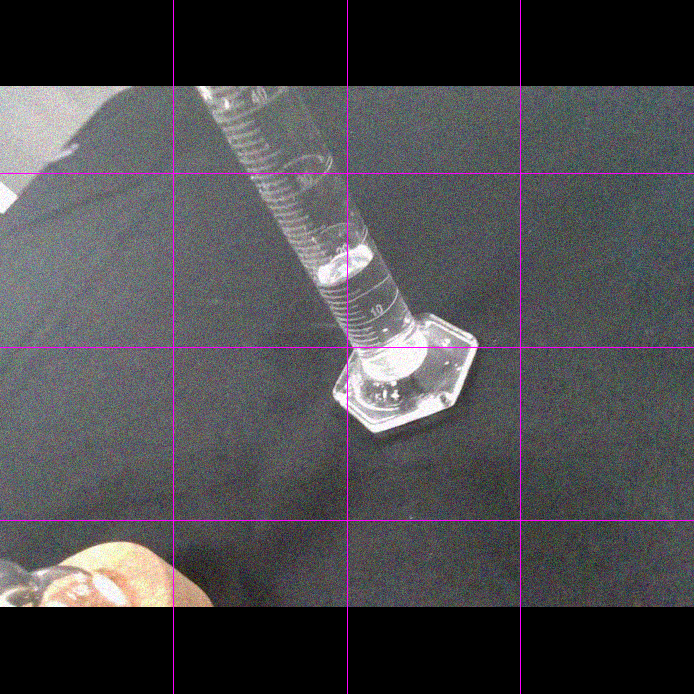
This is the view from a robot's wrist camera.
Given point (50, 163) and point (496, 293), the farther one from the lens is point (50, 163).
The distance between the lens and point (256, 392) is 31 cm.
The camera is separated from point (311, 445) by 27 cm.
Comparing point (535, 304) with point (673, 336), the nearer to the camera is point (673, 336).
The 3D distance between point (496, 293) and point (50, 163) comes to 68 cm.
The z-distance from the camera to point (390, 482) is 24 cm.
